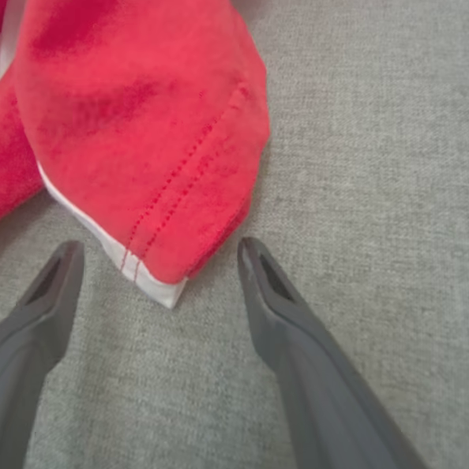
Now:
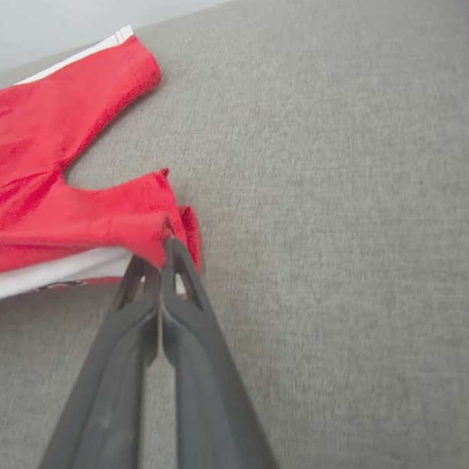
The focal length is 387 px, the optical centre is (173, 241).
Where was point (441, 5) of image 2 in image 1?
out of view
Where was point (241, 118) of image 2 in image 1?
out of view
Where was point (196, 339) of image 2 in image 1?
on the gripper
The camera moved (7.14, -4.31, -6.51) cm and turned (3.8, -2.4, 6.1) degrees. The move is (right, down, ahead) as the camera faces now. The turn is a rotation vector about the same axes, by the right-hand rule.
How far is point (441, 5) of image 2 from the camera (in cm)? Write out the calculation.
Same point in image 1: out of view, so can't triangulate
Depth: about 22.5 cm
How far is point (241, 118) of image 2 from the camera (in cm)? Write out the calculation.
Same point in image 1: out of view, so can't triangulate
Depth: about 22.4 cm
